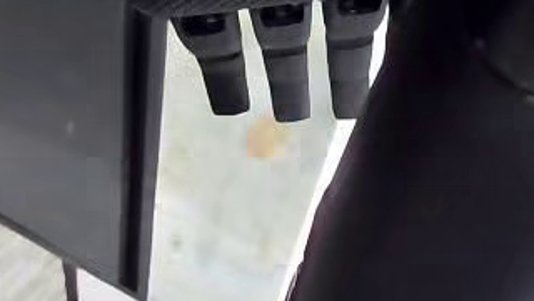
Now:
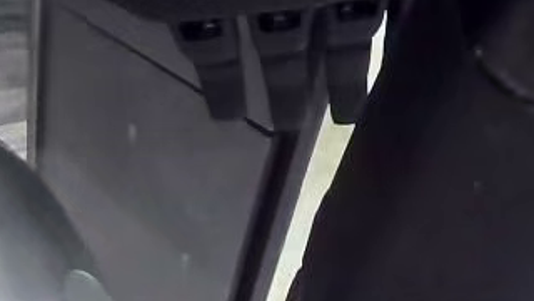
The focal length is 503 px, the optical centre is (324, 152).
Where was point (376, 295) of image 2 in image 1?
on the gripper
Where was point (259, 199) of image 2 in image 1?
[129, 49]
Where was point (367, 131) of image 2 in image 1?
on the gripper
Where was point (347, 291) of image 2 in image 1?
on the gripper
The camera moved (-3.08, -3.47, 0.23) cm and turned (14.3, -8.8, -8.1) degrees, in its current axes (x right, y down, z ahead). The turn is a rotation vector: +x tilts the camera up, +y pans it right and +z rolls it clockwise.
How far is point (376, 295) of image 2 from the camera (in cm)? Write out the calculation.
Same point in image 1: it moves with the camera, so can't triangulate
Depth by eye ~ 6.1 cm
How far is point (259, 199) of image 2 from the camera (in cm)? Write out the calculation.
Same point in image 1: (129, 49)
Lens distortion: small
With the camera's turn undone = (129, 49) rotated by (-14.3, 8.8, 8.1) degrees = (224, 158)
Disparity in y = 158 - 199 = -41 px
Pixels from centre = 158 - 152 = 6 px
Depth = (focal length * move down - pixels from centre * move ahead) / disparity = (503 * (-3.47) - 6 * 0.23) / (-41) = (-1745.41 - 1.38) / (-41) = -1746.79 / (-41) = 42.6 cm
